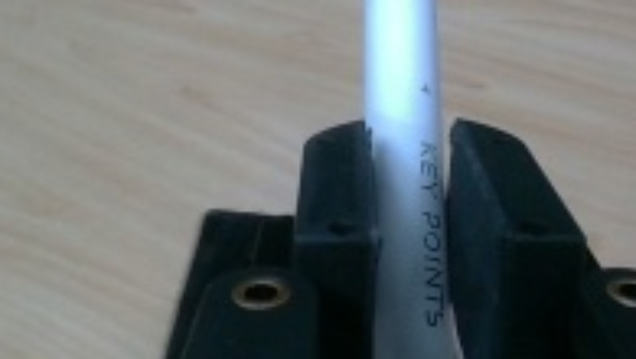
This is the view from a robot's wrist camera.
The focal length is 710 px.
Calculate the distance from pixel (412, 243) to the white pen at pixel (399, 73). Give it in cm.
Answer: 4.0 cm
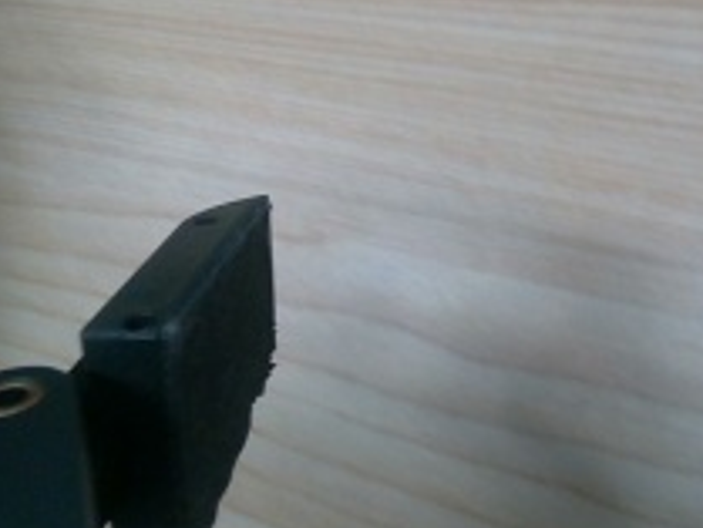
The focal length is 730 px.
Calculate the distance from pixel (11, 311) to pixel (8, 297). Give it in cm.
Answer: 0.4 cm
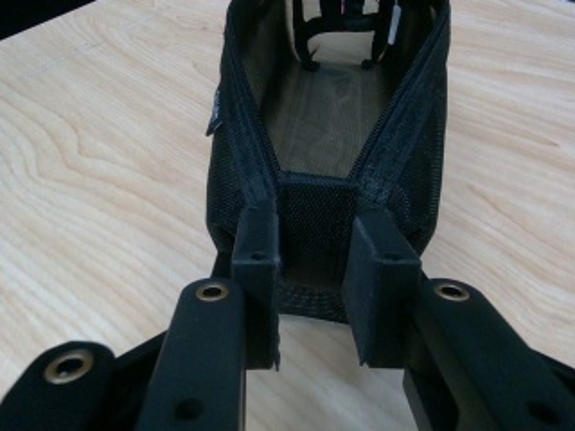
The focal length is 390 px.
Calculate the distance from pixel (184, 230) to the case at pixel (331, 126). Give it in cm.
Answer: 10.3 cm
